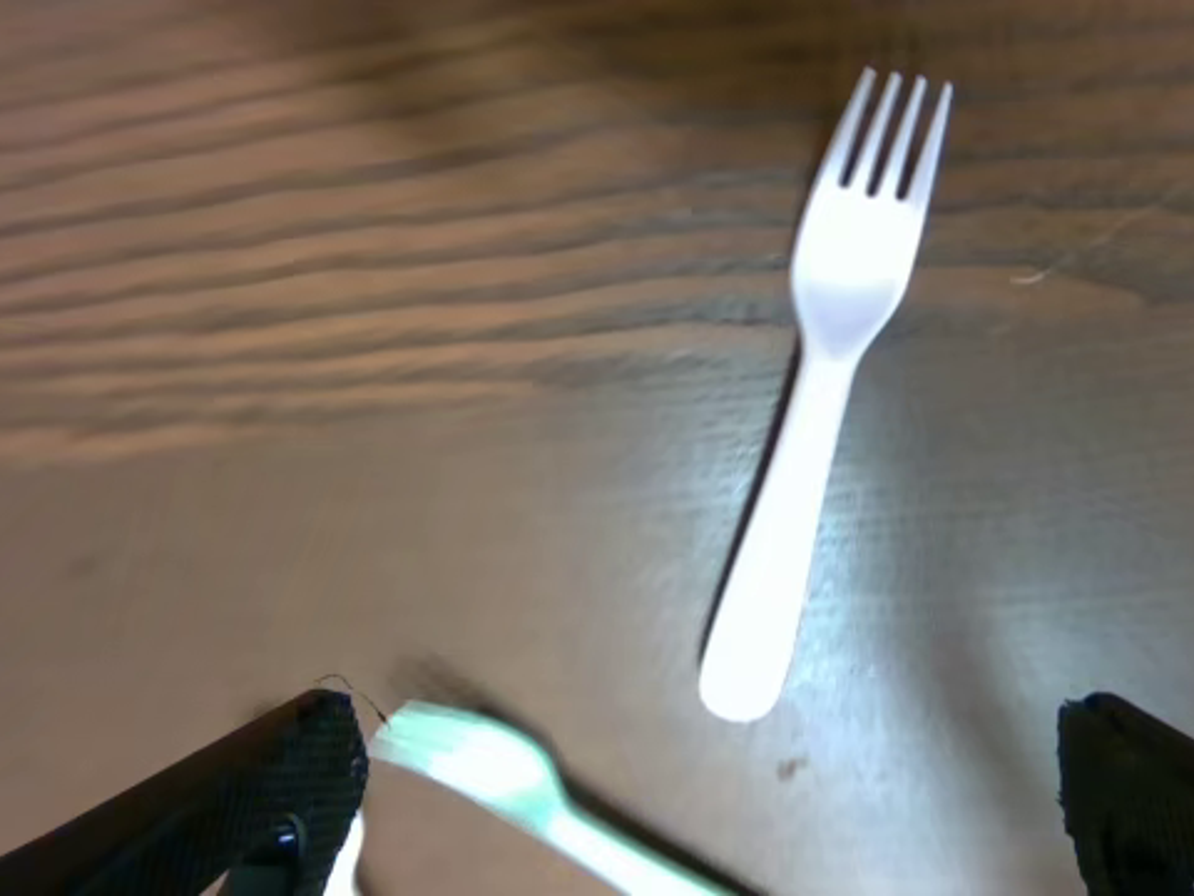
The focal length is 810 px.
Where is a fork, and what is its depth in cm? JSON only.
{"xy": [859, 232], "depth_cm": 17.3}
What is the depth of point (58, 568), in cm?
22.3
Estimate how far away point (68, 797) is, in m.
0.255
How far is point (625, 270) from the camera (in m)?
0.183
